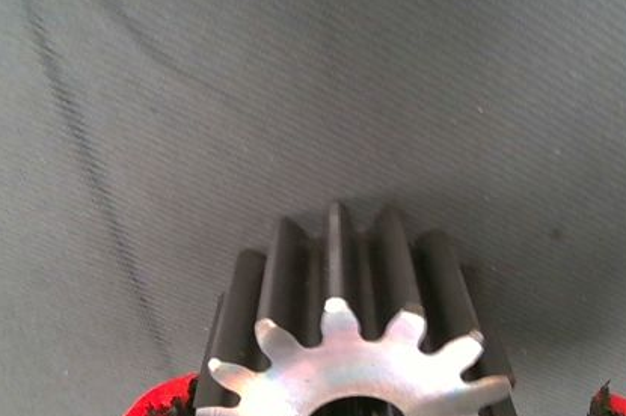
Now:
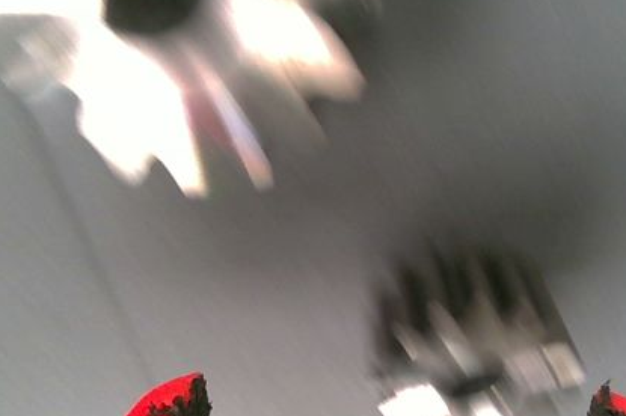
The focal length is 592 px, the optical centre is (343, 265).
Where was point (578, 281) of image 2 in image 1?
out of view
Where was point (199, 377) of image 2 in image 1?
on the gripper
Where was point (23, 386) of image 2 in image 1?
out of view
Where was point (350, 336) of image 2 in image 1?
out of view
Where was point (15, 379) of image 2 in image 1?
out of view
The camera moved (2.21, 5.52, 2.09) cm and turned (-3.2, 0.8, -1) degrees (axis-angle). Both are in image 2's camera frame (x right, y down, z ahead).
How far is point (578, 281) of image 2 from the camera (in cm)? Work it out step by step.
Match in image 1: out of view, so can't triangulate
Estimated depth: about 14.0 cm
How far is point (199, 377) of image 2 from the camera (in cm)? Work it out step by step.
Match in image 1: it moves with the camera, so can't triangulate
Estimated depth: about 9.7 cm
